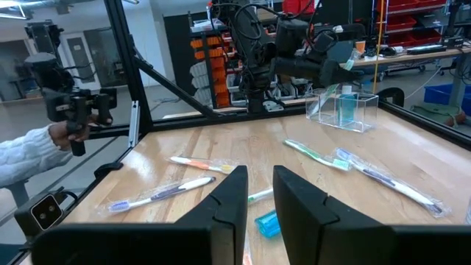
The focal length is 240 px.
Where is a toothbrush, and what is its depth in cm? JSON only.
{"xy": [121, 206], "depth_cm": 39.5}
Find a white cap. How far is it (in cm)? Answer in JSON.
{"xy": [346, 87], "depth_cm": 58.9}
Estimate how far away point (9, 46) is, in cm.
356.6
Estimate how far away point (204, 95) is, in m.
2.843
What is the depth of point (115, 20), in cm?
64.8
